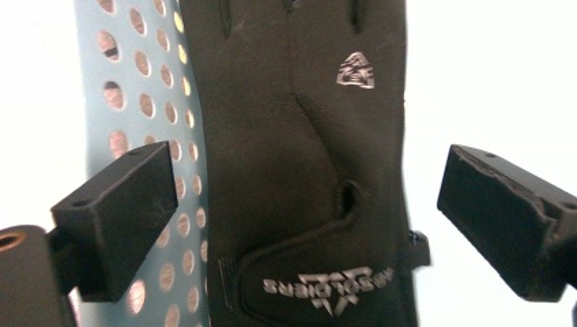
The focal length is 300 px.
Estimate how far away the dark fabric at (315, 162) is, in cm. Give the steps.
Physical span: about 7.6 cm
Edge pixels: (209, 166), (400, 159)
Span in the image = sqrt((400 - 209)^2 + (166 - 159)^2) = 191 px
Depth = focal length * physical span / span in the image = 300 * 7.6 / 191 = 11.9 cm
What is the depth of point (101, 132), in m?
0.08
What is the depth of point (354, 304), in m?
0.11
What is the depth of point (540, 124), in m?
0.13
